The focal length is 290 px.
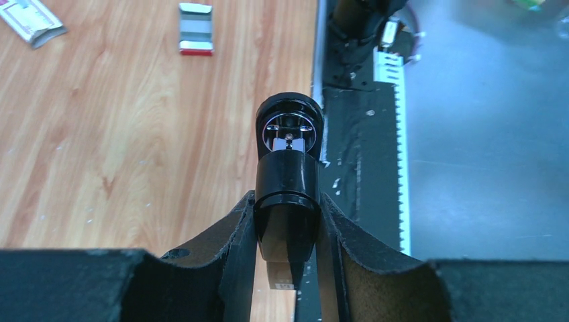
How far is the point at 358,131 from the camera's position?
365mm

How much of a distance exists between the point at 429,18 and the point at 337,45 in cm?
18.3

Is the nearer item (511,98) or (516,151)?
(516,151)

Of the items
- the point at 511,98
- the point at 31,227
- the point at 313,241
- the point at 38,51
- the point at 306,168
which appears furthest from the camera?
the point at 511,98

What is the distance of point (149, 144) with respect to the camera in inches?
12.25

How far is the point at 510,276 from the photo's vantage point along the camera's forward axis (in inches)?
1.29

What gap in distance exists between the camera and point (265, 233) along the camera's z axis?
0.092m

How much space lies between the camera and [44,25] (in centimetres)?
31.1

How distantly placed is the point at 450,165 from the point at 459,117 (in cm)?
7.9

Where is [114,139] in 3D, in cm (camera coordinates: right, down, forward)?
(-18.6, -2.6, 30.5)

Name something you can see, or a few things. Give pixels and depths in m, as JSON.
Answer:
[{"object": "stapler", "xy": [288, 176], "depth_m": 0.118}, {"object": "printed box", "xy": [30, 20], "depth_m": 0.309}]

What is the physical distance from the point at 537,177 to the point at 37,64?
64.7 cm

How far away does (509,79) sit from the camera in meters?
0.455

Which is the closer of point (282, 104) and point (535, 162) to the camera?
point (282, 104)

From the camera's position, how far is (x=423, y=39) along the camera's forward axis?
438mm

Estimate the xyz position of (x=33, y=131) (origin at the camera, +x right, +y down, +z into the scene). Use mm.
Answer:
(-259, -32, 290)

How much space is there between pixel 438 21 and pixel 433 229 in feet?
1.083

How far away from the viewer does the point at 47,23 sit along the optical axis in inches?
12.30
